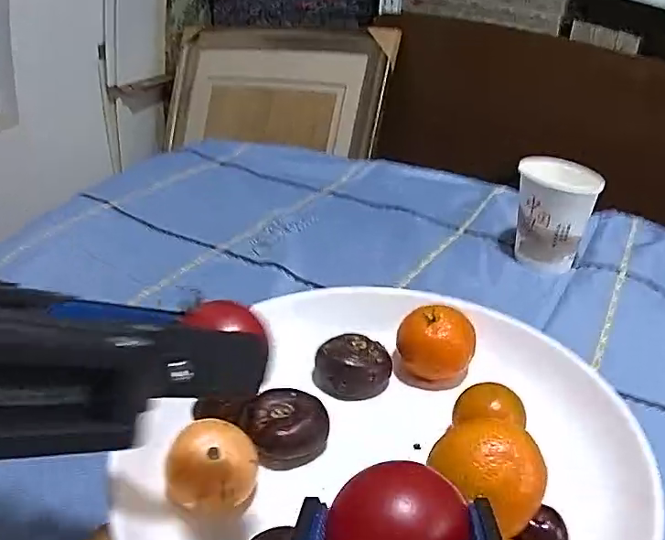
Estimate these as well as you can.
Relative to the camera, the tan fruit at (210, 465) sits at a depth of 0.227 m.
Relative to the camera, the plate at (616, 472) sits at a depth of 0.234 m.
Relative to the camera, the point at (638, 457) sits at a depth of 0.231 m.
Relative to the camera, the point at (344, 78) sits at a depth of 1.330 m.
Relative to the camera, the point at (71, 490) sits at a depth of 0.255 m.
Relative to the camera, the point at (284, 26) sits at a depth of 1.444 m.
The Euclidean distance from the plate at (616, 472) to the point at (15, 275) measures 0.473 m.
Measured point to point, the tan fruit at (210, 465) and the point at (344, 78) are 1.236 m apart.
